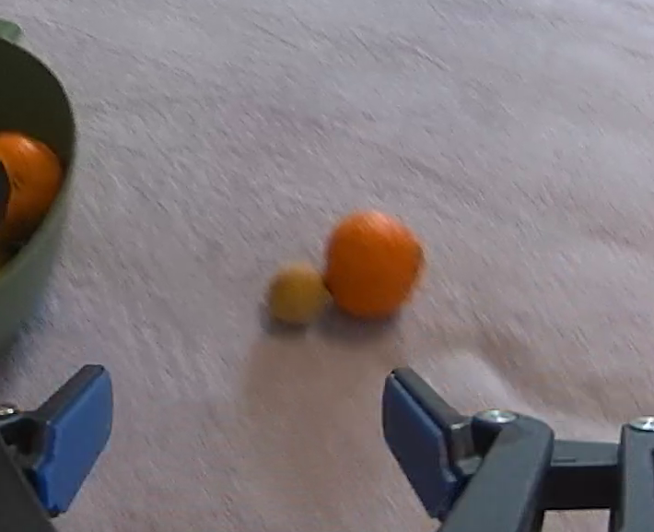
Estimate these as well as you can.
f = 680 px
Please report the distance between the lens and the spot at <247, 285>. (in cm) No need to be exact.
About 32cm

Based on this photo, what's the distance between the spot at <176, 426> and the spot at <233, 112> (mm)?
About 203mm

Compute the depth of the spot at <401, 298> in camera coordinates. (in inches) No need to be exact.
About 12in

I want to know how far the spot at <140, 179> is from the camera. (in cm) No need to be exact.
About 35cm

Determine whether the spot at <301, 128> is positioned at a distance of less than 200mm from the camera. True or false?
False

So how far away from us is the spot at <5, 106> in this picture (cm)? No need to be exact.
About 30cm

